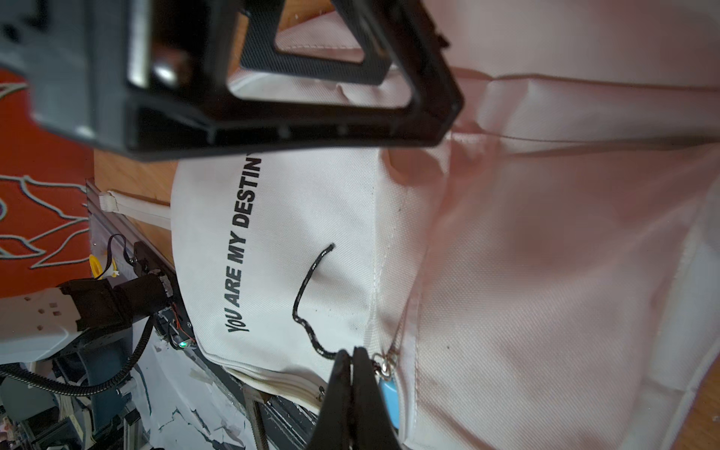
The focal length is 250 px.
Distance of the spot at (275, 374) from the lens (millimetres)? -> 277 mm
Distance of the spot at (615, 16) from the lens (millimetres)? -> 142 mm
Distance of the spot at (219, 375) from the lens (millimetres)? -> 428 mm
Distance of the spot at (104, 195) from the lens (millimetres)? -> 509 mm
Distance of the spot at (116, 264) from the lens (millimetres)? -> 550 mm
Distance of the spot at (303, 107) from the lens (millimetres)? -> 72 mm
Less than 200 mm from the camera: is that where the spot at (188, 238) is? Write 1 for yes and 0 for no. -> 0
If you measured straight from the spot at (116, 264) to the spot at (104, 195) with a ruler, what would you get (millimetres)? -> 144 mm
